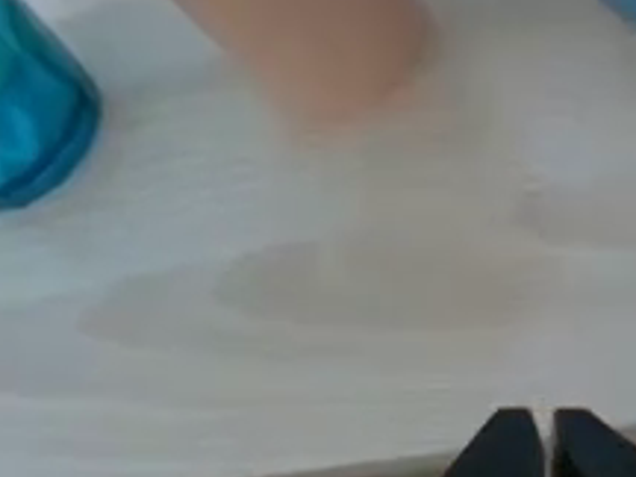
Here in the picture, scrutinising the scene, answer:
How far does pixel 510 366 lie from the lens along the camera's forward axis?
247 mm

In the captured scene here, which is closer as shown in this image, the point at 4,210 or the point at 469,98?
the point at 469,98

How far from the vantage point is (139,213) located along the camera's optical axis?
0.332 metres

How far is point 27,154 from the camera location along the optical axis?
34.2 centimetres

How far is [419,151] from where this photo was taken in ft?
0.960

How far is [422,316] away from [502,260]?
1.07 inches

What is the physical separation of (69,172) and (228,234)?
76 mm

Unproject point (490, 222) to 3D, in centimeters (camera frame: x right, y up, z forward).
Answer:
(5.0, 0.5, 27.0)

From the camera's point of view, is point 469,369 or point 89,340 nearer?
point 469,369

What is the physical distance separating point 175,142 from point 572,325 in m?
0.159

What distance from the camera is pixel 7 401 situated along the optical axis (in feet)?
1.044

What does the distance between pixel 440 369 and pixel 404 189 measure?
60 millimetres

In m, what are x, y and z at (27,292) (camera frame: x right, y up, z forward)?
(-0.096, -0.019, 0.337)

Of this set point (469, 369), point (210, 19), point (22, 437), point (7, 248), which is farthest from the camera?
point (7, 248)

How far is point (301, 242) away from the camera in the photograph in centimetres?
29.6

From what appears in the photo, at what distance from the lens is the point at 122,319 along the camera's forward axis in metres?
0.314

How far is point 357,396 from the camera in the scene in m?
0.263

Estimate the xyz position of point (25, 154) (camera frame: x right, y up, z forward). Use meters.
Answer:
(-0.097, 0.028, 0.341)

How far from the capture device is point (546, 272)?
0.254 m

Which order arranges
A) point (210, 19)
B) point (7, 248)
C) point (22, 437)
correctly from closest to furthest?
point (210, 19), point (22, 437), point (7, 248)

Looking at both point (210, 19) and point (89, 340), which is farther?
point (89, 340)

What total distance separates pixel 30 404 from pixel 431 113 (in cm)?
15.6

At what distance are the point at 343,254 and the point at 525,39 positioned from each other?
0.289 ft
